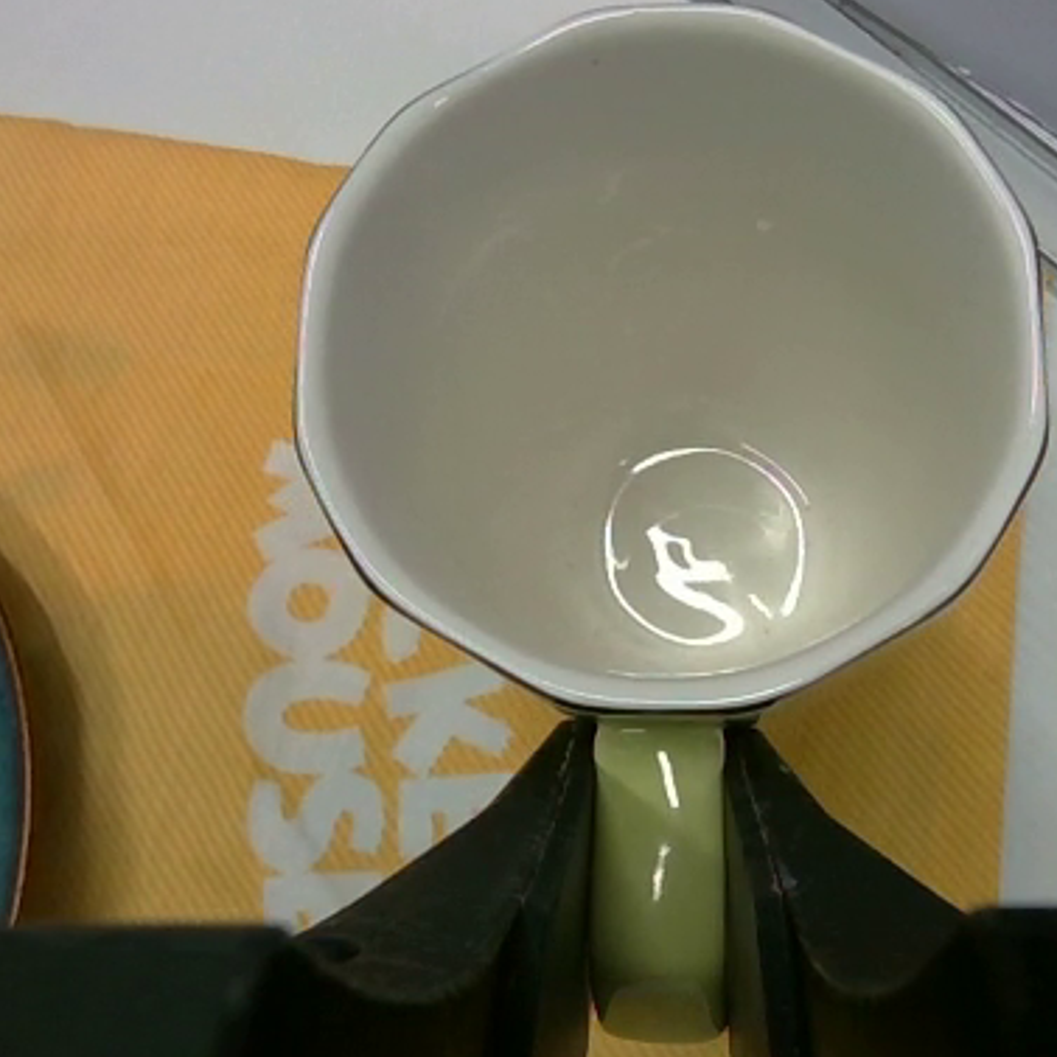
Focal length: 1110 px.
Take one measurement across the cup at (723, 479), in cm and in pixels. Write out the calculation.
Physical size ≈ 7.2 cm
Edge pixels: (442, 633), (1038, 308)
Apparent size = √((1038 - 442)² + (633 - 308)²) = 679 px
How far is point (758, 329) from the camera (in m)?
0.149
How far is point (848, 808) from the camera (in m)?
0.231
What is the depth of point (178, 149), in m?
0.304
